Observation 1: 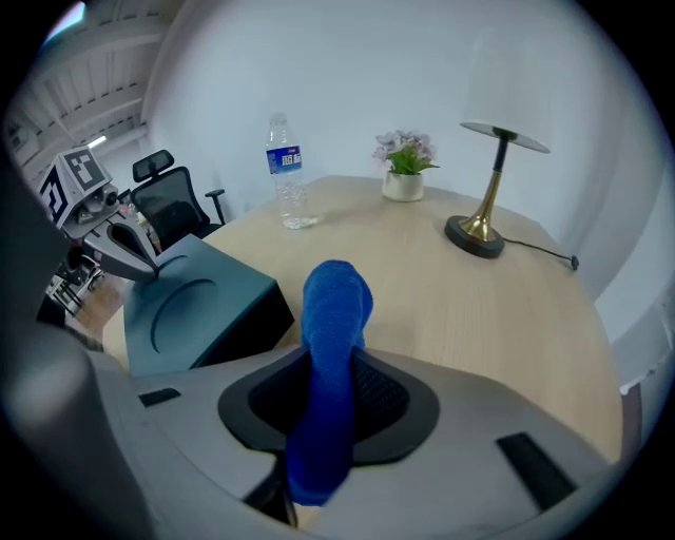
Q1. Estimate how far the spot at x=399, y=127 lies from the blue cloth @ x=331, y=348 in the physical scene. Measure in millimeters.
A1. 766 millimetres

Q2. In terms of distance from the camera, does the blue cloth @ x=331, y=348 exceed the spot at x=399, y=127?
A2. No

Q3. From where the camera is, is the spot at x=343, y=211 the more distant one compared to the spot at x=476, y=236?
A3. Yes

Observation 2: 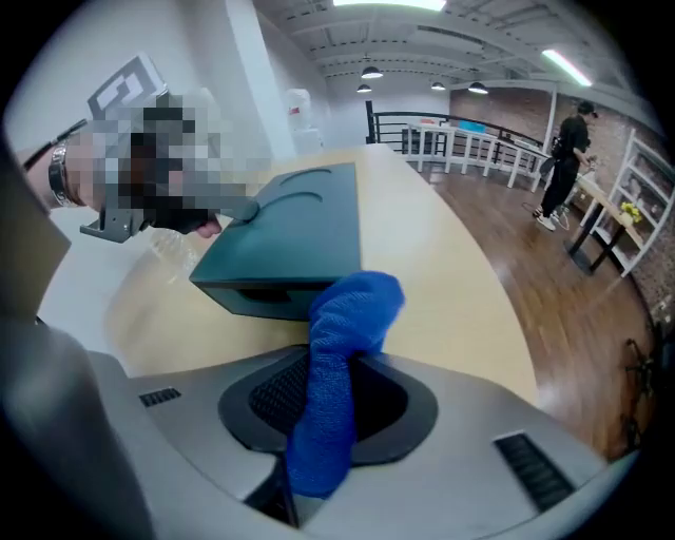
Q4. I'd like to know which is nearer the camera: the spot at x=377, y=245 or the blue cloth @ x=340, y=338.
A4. The blue cloth @ x=340, y=338

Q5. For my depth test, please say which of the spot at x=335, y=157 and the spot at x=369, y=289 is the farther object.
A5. The spot at x=335, y=157

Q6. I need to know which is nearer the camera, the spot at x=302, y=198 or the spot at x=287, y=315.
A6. The spot at x=287, y=315

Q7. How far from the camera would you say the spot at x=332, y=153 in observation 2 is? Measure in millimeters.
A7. 620 millimetres

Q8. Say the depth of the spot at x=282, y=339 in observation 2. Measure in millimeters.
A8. 133 millimetres

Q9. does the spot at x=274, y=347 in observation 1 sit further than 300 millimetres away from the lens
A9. No

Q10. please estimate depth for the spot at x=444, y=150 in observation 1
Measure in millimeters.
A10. 452 millimetres

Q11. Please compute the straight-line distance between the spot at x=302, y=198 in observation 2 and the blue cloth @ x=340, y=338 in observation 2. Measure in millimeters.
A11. 143 millimetres

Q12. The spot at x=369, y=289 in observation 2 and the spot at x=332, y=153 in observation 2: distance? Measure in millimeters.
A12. 747 millimetres

